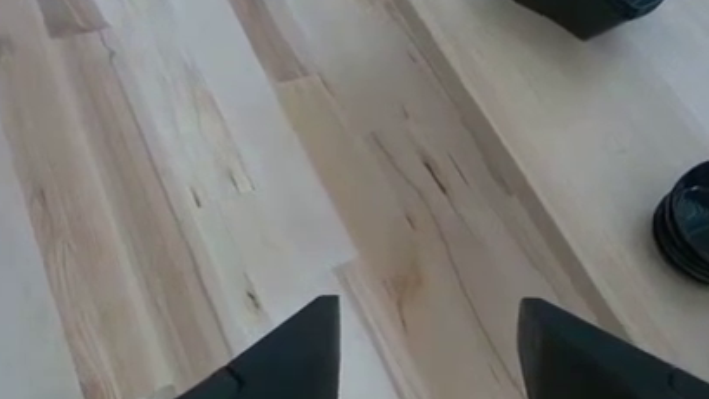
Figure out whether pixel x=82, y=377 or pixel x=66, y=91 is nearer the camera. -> pixel x=82, y=377
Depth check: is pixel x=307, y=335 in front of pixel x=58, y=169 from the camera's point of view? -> yes
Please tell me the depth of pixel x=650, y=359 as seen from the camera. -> 7.6 cm
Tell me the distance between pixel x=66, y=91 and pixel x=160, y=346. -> 19.2 cm
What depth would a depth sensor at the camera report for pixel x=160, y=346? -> 31.7 cm
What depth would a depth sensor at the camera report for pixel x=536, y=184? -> 23.2 cm
